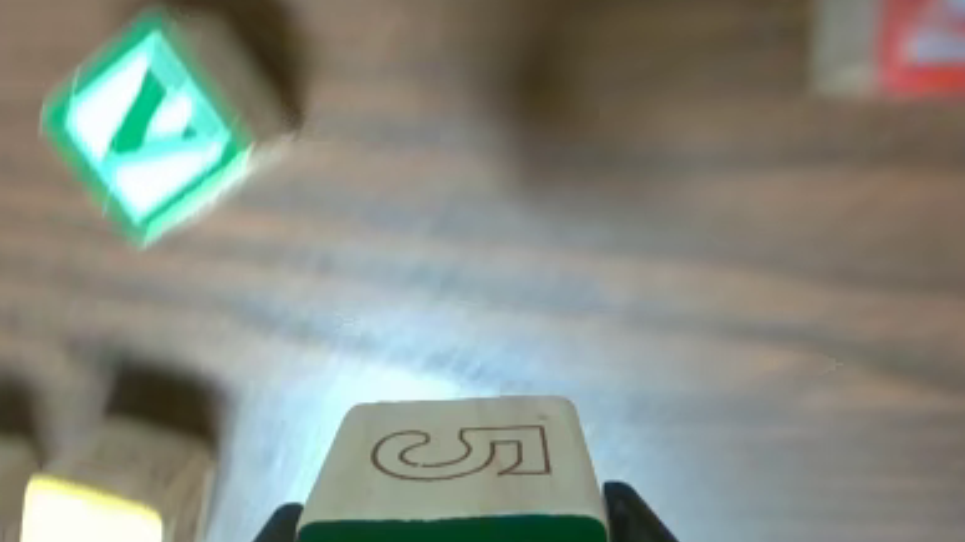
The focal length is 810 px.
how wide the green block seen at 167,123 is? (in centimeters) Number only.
4
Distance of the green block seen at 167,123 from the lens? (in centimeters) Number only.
14
